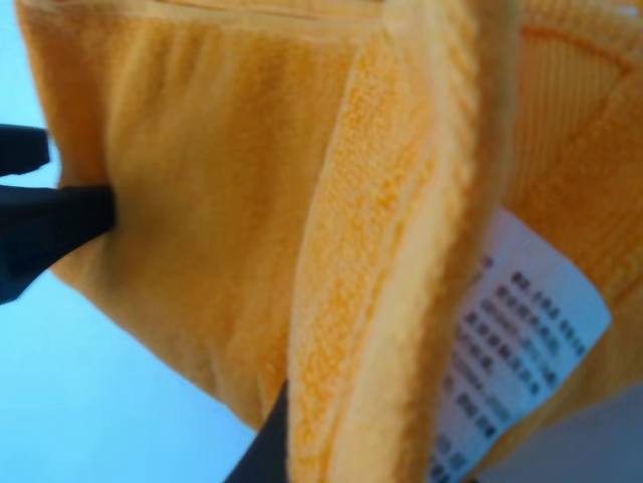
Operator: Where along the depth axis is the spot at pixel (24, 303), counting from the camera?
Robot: 386 mm
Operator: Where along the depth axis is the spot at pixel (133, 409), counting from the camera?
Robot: 311 mm
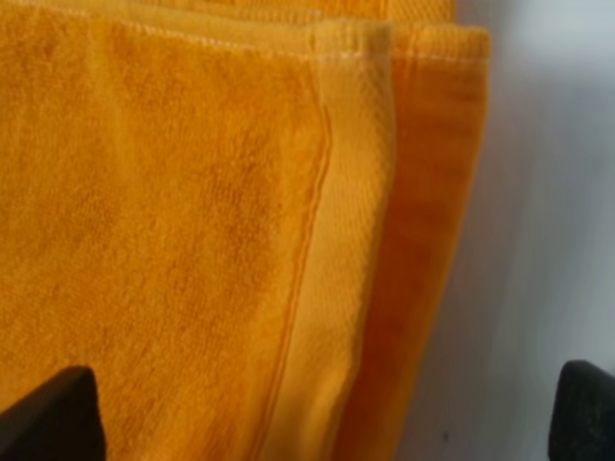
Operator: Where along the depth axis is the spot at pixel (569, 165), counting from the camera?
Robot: 123 mm
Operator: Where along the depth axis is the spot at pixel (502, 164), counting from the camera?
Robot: 129 mm
